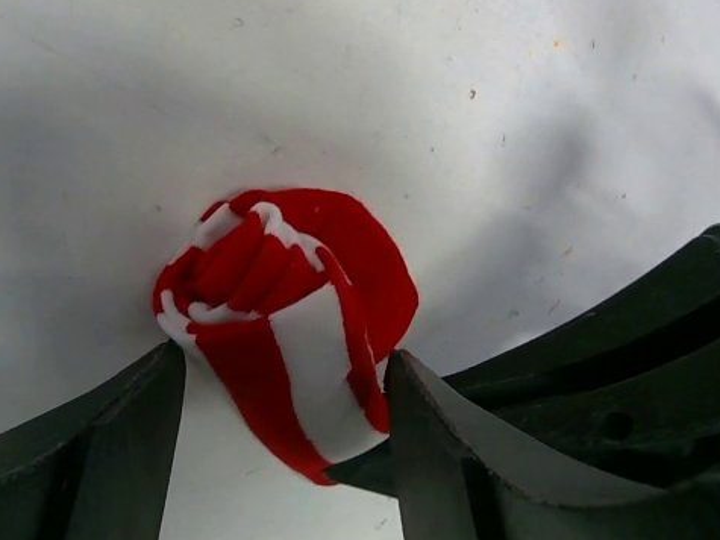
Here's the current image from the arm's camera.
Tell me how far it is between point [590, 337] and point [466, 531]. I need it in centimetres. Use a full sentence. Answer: The segment joining point [590, 337] and point [466, 531] has a length of 10.6 centimetres.
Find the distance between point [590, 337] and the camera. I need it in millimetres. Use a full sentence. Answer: Measured from the camera, point [590, 337] is 168 millimetres away.
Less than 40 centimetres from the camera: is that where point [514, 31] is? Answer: Yes.
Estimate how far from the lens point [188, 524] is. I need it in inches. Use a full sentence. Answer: Point [188, 524] sits 7.4 inches from the camera.
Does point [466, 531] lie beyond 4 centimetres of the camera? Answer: Yes.
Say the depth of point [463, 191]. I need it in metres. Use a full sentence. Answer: The z-distance from the camera to point [463, 191] is 0.213 metres.
